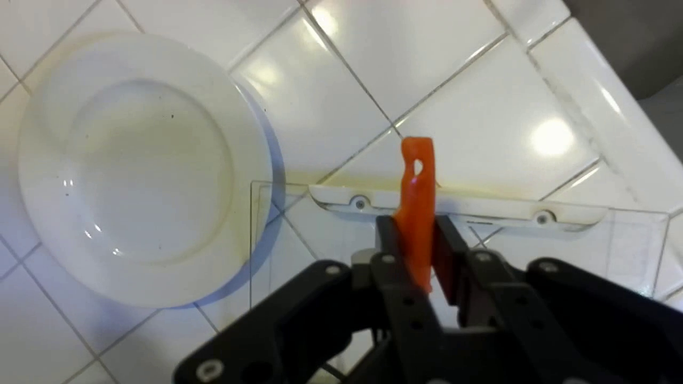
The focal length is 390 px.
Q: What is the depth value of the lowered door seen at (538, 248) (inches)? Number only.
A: 11.6
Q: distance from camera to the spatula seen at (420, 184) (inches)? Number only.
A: 6.3
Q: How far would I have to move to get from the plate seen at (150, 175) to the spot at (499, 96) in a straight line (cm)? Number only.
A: 27.7
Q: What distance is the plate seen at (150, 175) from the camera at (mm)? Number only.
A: 317
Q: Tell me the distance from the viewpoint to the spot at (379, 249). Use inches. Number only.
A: 5.7
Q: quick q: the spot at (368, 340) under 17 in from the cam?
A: yes
